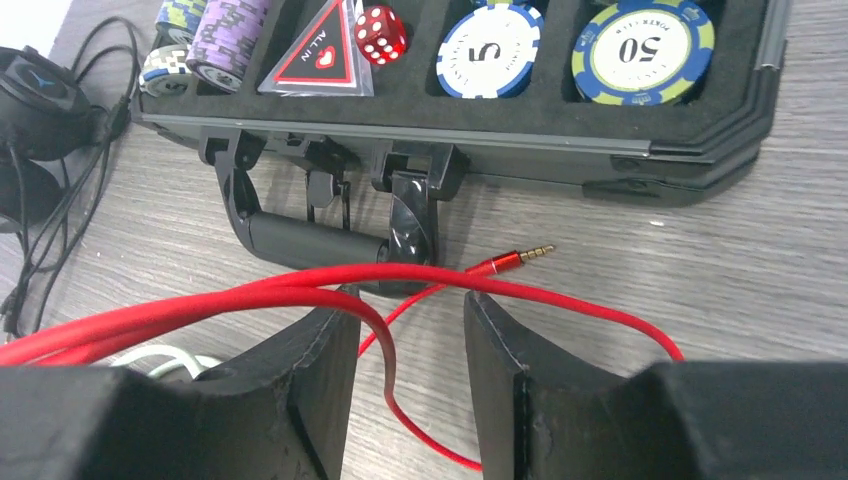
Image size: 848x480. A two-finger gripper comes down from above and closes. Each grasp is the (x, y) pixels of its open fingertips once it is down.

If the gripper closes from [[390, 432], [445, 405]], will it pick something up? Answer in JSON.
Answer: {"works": false, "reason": "blocked"}

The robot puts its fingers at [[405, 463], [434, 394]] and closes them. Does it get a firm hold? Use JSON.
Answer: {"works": true}

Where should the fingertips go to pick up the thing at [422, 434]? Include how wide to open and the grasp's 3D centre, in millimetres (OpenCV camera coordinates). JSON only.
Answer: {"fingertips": [[399, 458], [438, 402]], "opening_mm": 30, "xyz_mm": [0, 79, 183]}

